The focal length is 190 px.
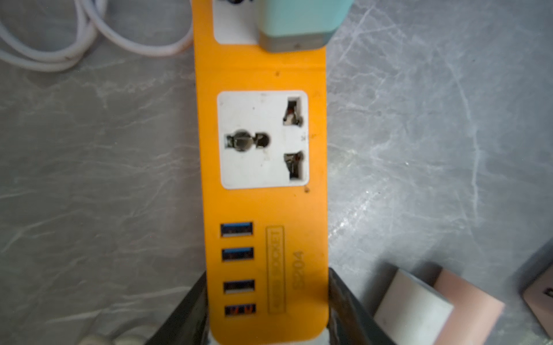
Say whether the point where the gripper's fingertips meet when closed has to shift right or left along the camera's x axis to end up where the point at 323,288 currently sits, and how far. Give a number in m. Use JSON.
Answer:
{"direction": "right", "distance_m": 0.022}

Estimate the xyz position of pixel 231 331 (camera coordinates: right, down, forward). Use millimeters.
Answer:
(-15, 60, 76)

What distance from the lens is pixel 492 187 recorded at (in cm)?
11.4

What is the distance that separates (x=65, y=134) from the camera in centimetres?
9.7

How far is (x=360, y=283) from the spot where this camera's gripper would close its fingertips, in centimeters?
5.6

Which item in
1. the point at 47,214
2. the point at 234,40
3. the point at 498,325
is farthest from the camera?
the point at 498,325

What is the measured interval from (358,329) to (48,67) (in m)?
0.169

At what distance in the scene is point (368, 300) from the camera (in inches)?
4.49

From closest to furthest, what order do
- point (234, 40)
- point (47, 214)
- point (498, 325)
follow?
point (234, 40) < point (47, 214) < point (498, 325)

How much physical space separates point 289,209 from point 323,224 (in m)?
0.015

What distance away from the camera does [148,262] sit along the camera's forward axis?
104 millimetres

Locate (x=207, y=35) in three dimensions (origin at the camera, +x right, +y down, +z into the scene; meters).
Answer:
(-0.022, -0.044, 0.068)

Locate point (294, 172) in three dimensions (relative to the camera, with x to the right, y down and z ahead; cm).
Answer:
(0.9, 0.1, 7.5)

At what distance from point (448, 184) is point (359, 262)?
67 mm

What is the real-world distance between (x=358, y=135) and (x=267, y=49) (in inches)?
2.65

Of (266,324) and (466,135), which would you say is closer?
(266,324)

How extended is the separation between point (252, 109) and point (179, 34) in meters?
0.065

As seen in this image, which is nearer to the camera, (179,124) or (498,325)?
(179,124)

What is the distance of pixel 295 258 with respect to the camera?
7.6cm

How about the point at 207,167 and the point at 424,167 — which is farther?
the point at 424,167

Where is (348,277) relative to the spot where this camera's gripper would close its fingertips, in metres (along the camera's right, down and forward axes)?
(0.045, 0.008, 0.017)

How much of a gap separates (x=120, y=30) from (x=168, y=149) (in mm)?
59

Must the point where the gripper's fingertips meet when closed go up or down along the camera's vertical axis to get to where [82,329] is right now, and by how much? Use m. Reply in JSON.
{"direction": "down", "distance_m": 0.030}

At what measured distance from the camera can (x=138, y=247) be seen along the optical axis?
0.103 meters

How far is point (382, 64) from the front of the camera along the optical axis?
105 mm

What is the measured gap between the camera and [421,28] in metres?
0.105

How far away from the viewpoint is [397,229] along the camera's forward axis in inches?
4.42
